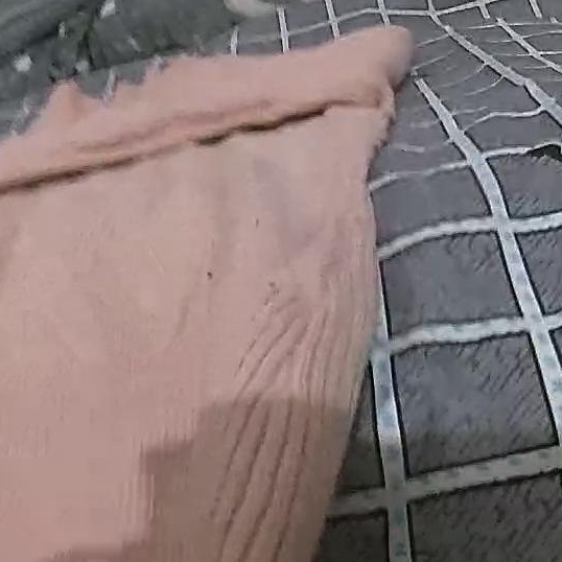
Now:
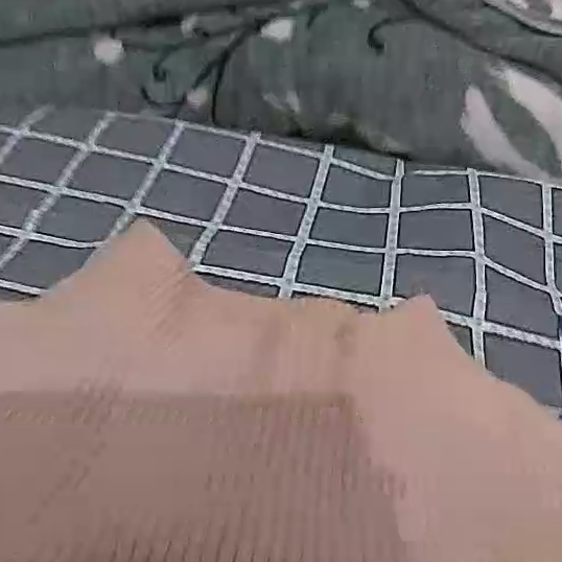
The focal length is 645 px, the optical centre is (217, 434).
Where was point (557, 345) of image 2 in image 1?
hidden
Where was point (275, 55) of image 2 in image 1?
[111, 23]
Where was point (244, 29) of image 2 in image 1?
[90, 17]
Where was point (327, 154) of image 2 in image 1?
[156, 59]
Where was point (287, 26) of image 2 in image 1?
[112, 4]
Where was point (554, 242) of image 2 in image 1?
[288, 37]
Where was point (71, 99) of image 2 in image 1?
[11, 99]
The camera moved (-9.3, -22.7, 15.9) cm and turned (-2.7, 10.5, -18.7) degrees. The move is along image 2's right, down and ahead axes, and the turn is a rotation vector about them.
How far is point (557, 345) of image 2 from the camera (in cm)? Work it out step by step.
Same point in image 1: hidden, so can't triangulate
Estimated depth ≈ 25.5 cm
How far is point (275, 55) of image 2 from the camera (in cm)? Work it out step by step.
Same point in image 1: (111, 23)
Lens distortion: too large to triangulate
Estimated depth ≈ 33.8 cm
